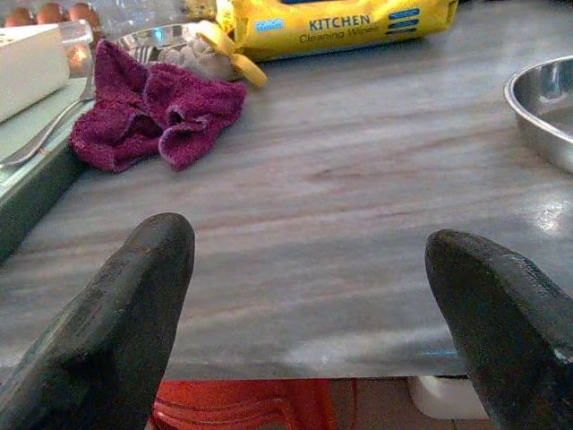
### Ranking point (209, 319) and point (49, 32) by distance from the camera, which comes out farther?
point (49, 32)

### Ranking point (416, 365) and point (143, 247) by distance from the camera, which comes out farther?
point (416, 365)

### Ranking point (426, 119) and point (296, 347) by distance from the camera, which comes out farther?
point (426, 119)

### What distance separates point (416, 365) from point (426, 119)? I need it in millimeters. Digits only.
192

### Next, the distance between point (209, 319) and point (49, 32). I need it in millimeters. Digits only.
332

### Give me the depth of point (489, 224). I need it in millimeters. Digits only.
183

### How far is point (296, 347) located from point (489, 224)? I need it in millimeters. Digits only.
116

